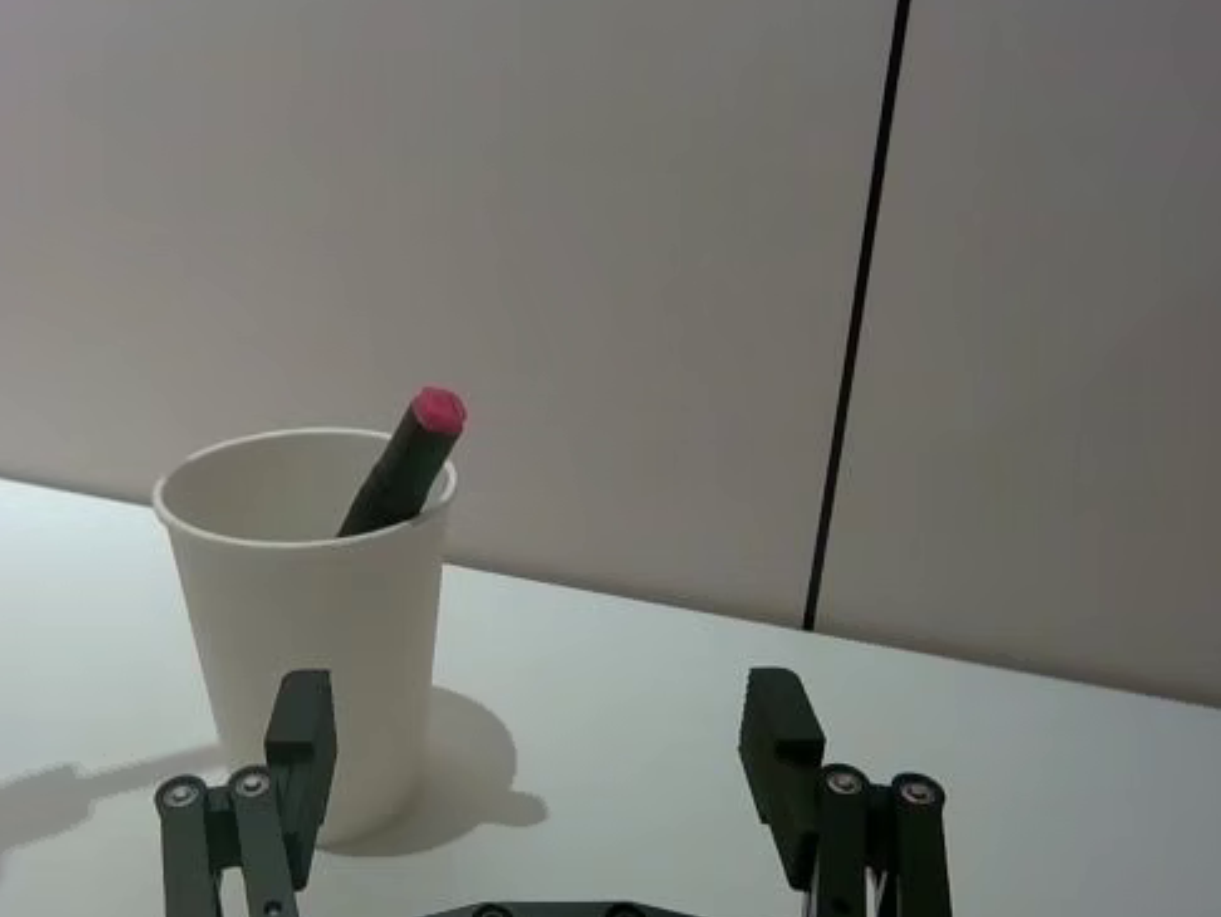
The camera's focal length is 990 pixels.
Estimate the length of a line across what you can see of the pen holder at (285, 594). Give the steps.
Actual size ~ 7.1 cm
Edges: (192, 619), (432, 646)
Size in pixels = sqrt((432 - 192)**2 + (646 - 619)**2) = 242 px
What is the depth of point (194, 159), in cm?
45.5
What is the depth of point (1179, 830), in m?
0.32
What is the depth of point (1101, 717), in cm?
37.5
